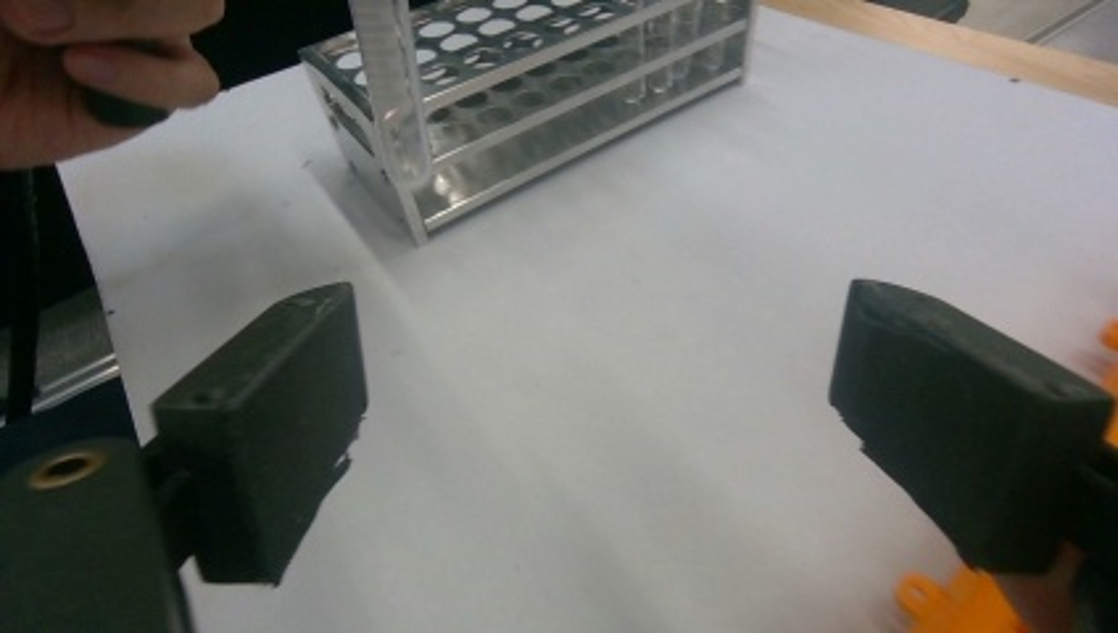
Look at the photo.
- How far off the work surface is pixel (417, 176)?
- approximately 0.038 meters
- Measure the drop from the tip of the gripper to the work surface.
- approximately 0.103 meters
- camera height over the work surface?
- approximately 0.192 meters
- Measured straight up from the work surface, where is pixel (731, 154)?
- approximately 0.000 meters
